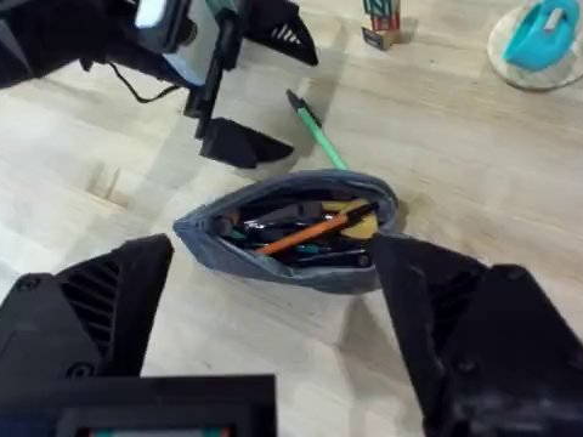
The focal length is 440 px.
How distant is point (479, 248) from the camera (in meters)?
0.44

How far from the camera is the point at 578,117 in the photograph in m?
0.44

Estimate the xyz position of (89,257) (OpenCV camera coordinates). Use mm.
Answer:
(-262, 51, 564)

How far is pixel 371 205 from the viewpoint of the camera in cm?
43.9

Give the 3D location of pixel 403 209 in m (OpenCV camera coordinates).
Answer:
(0.116, -0.010, 0.466)

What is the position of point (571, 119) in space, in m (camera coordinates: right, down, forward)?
(0.270, -0.096, 0.443)

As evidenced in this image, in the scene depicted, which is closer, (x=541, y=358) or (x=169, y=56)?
(x=541, y=358)

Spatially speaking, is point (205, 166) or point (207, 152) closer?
point (207, 152)

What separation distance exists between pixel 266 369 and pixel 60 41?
1.183 ft

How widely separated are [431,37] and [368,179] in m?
0.22

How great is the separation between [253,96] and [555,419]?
0.51 m

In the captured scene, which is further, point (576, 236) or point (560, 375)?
point (576, 236)

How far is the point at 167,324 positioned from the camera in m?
0.51

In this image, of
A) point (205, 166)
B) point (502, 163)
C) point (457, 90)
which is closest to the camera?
point (502, 163)

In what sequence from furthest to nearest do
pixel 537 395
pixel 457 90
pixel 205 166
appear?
pixel 205 166
pixel 457 90
pixel 537 395

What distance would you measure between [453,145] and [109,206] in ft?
1.39

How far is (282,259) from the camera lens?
17.84 inches

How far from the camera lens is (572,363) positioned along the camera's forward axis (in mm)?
104

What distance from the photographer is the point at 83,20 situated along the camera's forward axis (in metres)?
0.35

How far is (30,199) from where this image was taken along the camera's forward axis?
61.8 cm

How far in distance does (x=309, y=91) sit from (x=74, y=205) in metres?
0.35

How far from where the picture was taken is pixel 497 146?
0.46 m

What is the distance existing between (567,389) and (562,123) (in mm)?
422
